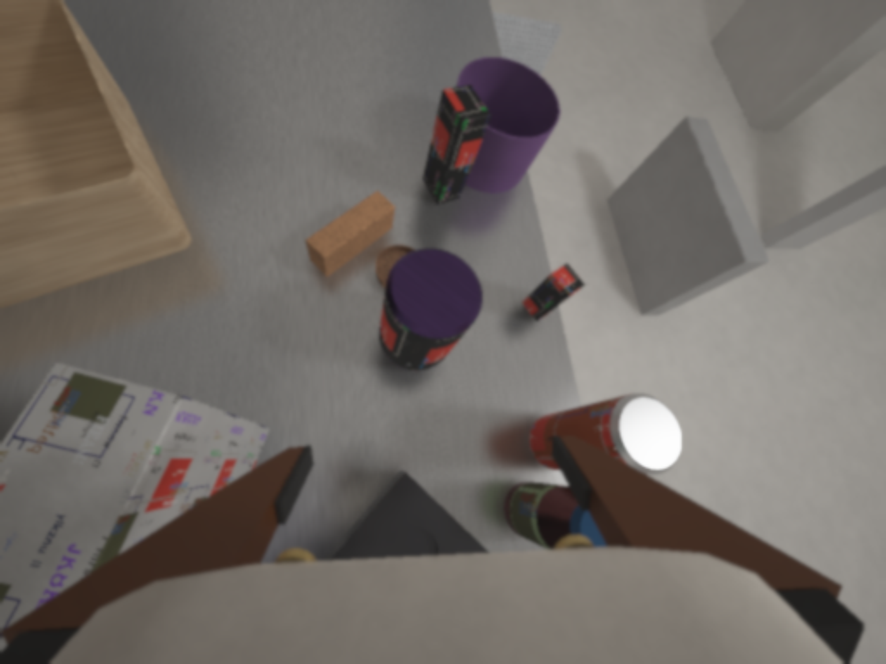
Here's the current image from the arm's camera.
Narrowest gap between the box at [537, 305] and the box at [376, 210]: 0.166 metres
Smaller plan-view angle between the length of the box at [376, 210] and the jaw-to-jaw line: 45°
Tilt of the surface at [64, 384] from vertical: 90°
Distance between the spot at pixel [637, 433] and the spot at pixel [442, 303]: 0.157 metres
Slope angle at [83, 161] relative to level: 0°
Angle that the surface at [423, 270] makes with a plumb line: 90°
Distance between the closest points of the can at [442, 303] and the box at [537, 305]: 0.090 metres
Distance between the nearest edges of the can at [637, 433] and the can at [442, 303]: 0.109 metres
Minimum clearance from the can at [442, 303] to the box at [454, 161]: 0.127 metres
